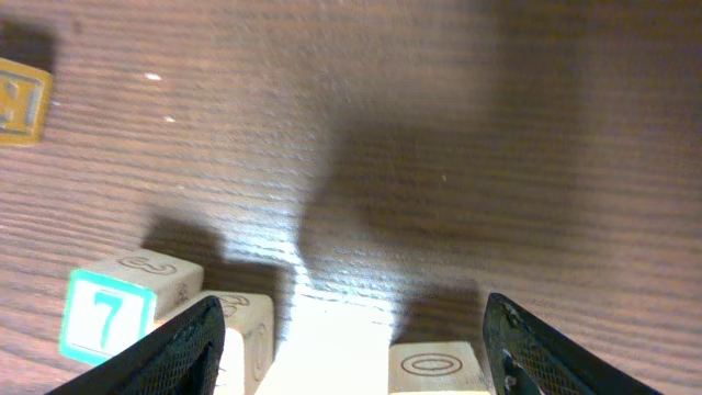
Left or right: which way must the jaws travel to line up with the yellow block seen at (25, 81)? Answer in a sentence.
Compared with the jaws, the yellow block seen at (25, 81) is off to the left.
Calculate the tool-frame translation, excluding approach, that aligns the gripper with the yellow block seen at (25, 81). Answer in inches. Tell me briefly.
Move 4.8 in to the left and 2.2 in up.
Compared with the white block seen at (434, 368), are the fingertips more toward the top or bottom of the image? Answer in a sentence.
The fingertips are nearer the top of the image than the white block seen at (434, 368).
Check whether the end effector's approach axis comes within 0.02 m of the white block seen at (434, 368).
No
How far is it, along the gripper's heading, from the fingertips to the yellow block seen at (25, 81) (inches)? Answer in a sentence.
Only counting the approach direction, the yellow block seen at (25, 81) is forward of the fingertip plane by 2.6 in.
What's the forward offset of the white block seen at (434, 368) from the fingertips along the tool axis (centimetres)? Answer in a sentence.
In the gripper's forward direction, the gap from the tips to the white block seen at (434, 368) measures 1.1 cm.
